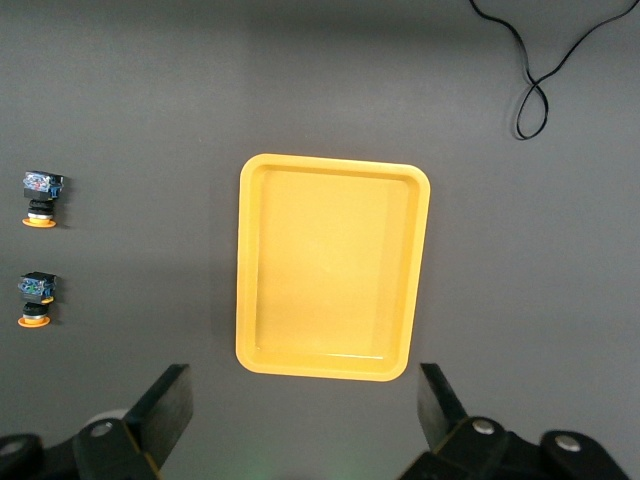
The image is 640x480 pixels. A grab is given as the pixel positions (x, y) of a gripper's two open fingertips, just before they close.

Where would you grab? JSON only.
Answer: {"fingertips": [[22, 185], [73, 193]]}

